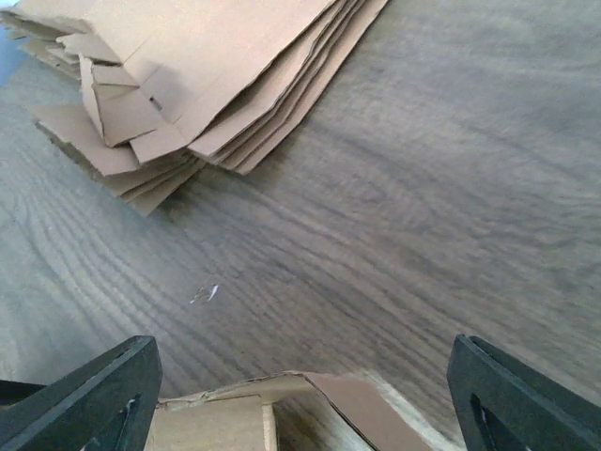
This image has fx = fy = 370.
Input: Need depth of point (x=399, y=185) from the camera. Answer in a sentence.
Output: In this image, the depth of point (x=399, y=185) is roughly 23.4 centimeters.
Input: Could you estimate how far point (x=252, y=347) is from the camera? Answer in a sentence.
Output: The estimated depth of point (x=252, y=347) from the camera is 22.9 centimeters.
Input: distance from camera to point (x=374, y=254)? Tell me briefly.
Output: Point (x=374, y=254) sits 22.3 centimeters from the camera.
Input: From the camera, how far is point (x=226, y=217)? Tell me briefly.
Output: Point (x=226, y=217) sits 27.5 centimeters from the camera.
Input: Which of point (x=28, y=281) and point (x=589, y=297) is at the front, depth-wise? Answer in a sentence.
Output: When point (x=28, y=281) and point (x=589, y=297) are compared by distance to the camera, the closer is point (x=589, y=297).
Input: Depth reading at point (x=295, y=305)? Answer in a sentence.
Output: Relative to the camera, point (x=295, y=305) sits at a depth of 22.9 centimeters.
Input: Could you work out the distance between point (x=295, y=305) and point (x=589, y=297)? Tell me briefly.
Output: The estimated distance from point (x=589, y=297) to point (x=295, y=305) is 15.3 centimeters.
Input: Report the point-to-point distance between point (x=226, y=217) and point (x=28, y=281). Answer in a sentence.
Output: Taking depth into account, point (x=226, y=217) and point (x=28, y=281) are 20.9 centimeters apart.
